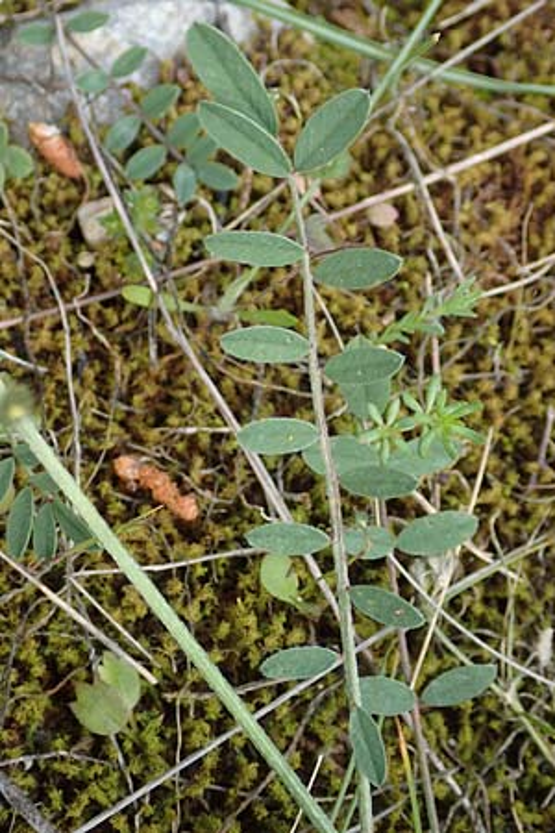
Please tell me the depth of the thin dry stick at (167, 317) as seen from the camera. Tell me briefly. Close to 0.267 m.
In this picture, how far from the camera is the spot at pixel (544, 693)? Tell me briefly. Roughly 0.263 m.
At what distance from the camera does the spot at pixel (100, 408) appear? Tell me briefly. Estimated at 0.269 m.
